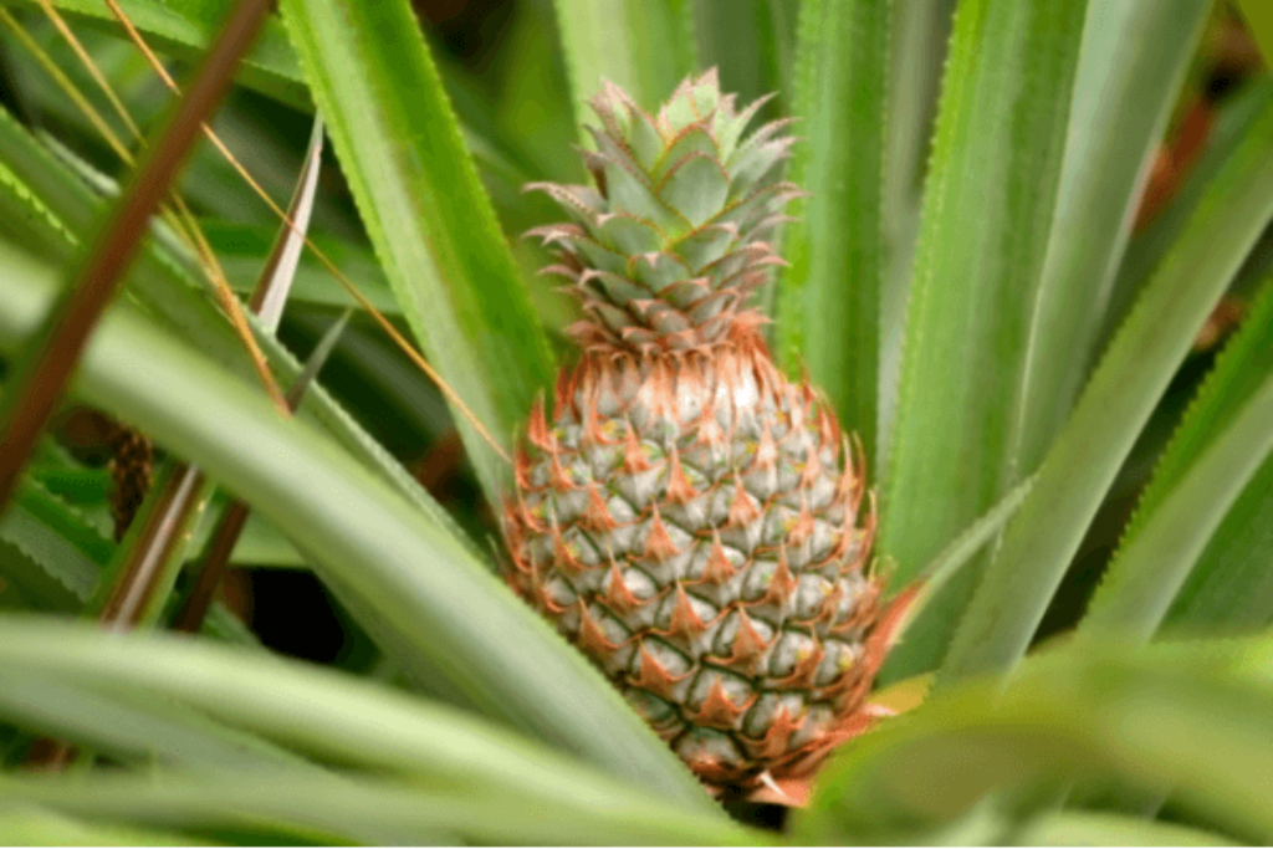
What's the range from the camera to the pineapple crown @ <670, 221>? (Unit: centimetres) 38.3 cm
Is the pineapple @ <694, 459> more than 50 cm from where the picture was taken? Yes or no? No
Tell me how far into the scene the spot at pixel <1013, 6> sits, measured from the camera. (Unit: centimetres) 39.7 cm
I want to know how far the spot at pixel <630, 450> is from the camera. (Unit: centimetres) 38.0 cm
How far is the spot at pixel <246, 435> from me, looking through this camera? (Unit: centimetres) 22.6 cm
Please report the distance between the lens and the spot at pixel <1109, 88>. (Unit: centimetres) 41.5 cm
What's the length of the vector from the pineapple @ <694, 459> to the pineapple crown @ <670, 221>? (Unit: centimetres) 7.8 cm
